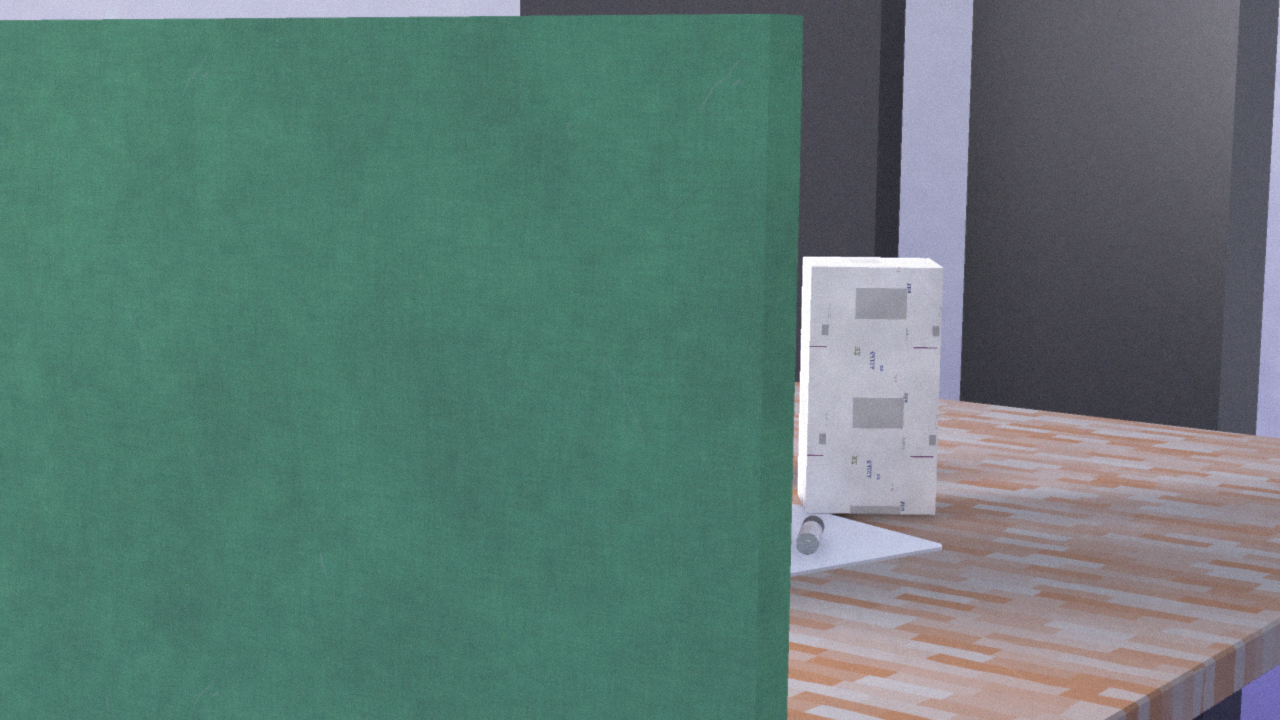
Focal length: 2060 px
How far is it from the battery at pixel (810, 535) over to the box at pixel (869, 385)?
0.15 m
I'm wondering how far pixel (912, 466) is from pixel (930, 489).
~0.02 m
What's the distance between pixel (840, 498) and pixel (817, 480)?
approx 0.02 m
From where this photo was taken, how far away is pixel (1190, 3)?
I'd say 2.82 m.
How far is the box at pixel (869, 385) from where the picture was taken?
Close to 1.38 m.
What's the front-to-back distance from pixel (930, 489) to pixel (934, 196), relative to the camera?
Something like 3.97 m.
